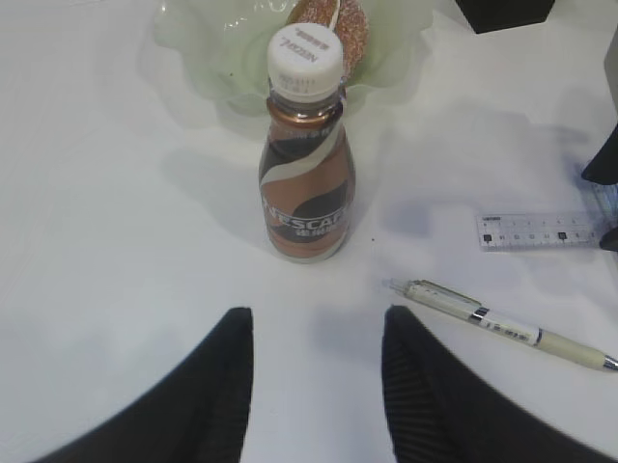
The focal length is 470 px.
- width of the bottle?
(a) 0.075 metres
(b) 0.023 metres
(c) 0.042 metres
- (c)
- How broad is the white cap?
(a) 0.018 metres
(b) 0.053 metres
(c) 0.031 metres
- (c)
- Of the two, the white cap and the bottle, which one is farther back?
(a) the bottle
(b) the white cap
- (a)
